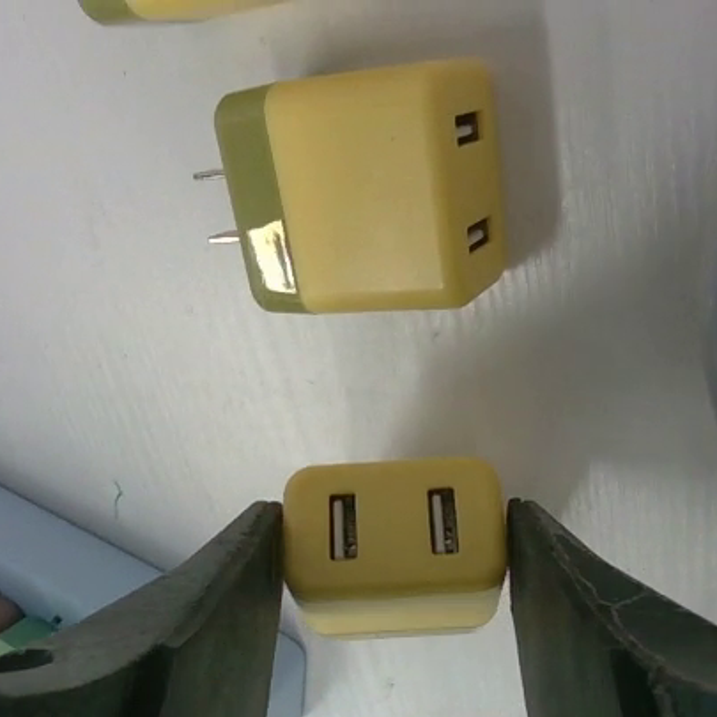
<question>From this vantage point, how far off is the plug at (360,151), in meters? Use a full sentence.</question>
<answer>Relative to the camera, the plug at (360,151) sits at a depth of 0.123 m.</answer>
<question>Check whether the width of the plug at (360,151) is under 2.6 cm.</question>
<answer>no</answer>
